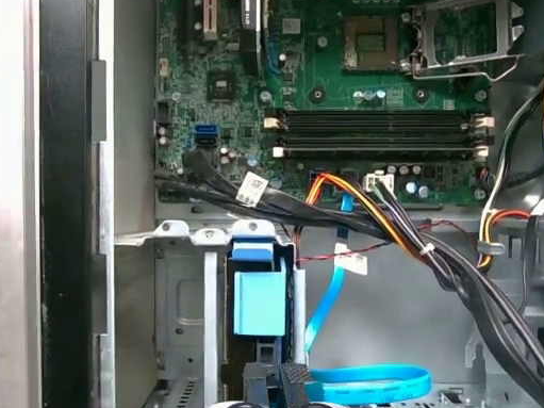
Q: How far does the spot at (19, 16) lie from the point of view of this shot? [inches] Format: JSON
A: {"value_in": 13.2}
Q: In terms of depth, which comes first from the camera: the spot at (479, 339) or the spot at (443, 204)? Format: JSON
A: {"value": "spot at (479, 339)"}
Q: does the camera sit more than 24 inches from the spot at (524, 147)
Format: JSON
A: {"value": false}
Q: What's the z-distance of the spot at (282, 18) from the camera? [inches] Format: JSON
A: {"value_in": 12.5}
Q: Give the depth of the spot at (400, 45) relative to the camera. [inches] Format: JSON
A: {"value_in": 12.5}
Q: What's the straight distance from the spot at (443, 204) over to the spot at (19, 16)? [inches] Format: JSON
A: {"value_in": 14.4}
Q: Work out how far the spot at (282, 18) is from the spot at (524, 147). [inches] Format: JSON
A: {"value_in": 8.0}
Q: Could you check if the spot at (13, 139) is closer to the camera than 30 inches? Format: JSON
A: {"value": true}
